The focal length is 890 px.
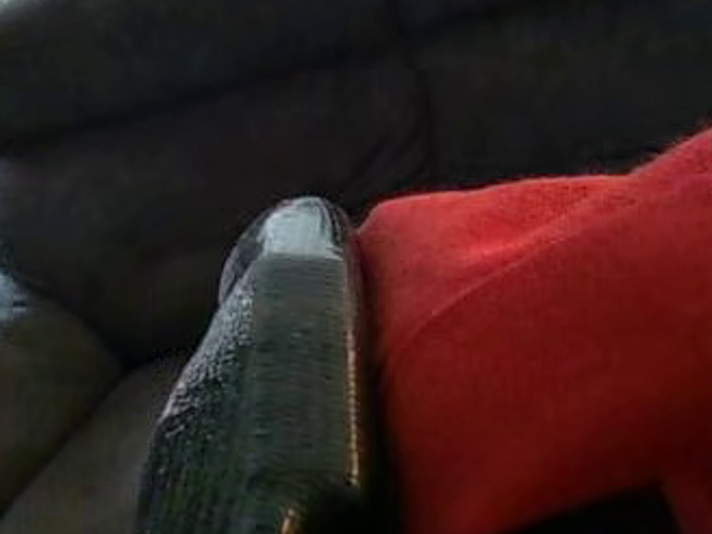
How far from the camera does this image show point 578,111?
2.924 ft

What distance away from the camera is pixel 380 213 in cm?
8.8

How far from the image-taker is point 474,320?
63 mm

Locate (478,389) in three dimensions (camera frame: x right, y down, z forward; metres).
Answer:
(0.008, 0.008, 0.060)

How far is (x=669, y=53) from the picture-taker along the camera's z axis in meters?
0.86

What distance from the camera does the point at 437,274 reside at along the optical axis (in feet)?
0.23

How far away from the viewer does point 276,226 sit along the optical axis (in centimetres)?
7.7

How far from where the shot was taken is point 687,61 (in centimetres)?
85.7

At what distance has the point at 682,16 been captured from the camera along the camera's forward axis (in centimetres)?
85.7

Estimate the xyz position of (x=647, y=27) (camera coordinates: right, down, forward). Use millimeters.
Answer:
(292, -238, 866)

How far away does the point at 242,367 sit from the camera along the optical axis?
0.06m

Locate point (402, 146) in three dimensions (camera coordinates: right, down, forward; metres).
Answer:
(0.054, -0.133, 0.964)
